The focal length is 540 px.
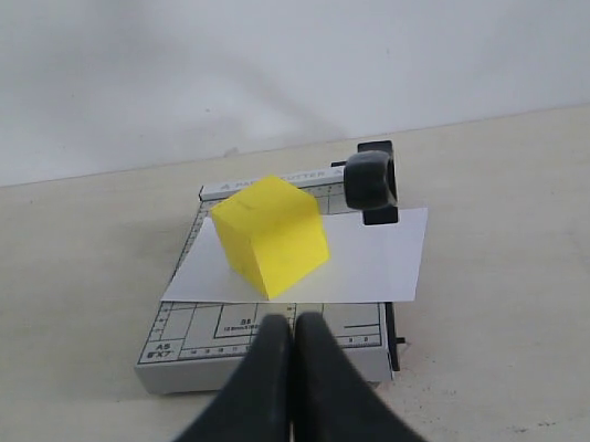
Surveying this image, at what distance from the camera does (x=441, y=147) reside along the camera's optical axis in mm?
617

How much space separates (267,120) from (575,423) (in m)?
0.469

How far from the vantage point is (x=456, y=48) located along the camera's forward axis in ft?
1.952

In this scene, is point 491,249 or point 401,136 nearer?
point 491,249

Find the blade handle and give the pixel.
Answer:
(371,181)

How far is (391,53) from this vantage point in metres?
0.605

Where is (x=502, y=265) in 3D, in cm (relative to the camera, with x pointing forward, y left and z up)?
(44.5, -16.8, -3.6)

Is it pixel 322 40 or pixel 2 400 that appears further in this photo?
pixel 322 40

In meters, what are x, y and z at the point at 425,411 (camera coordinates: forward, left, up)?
(0.355, -0.084, -0.122)

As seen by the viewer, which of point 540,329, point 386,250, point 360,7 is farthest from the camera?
point 360,7

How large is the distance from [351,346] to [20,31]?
0.541 meters

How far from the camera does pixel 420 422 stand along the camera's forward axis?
350 millimetres

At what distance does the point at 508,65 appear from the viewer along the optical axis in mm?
603

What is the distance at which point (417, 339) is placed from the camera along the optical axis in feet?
1.323

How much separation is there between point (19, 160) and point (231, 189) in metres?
0.376

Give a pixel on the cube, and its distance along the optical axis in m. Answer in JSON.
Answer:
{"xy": [270, 235], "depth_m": 0.388}

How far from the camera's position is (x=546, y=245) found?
45.3 centimetres

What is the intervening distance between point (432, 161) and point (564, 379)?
295 millimetres

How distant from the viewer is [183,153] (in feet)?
2.357
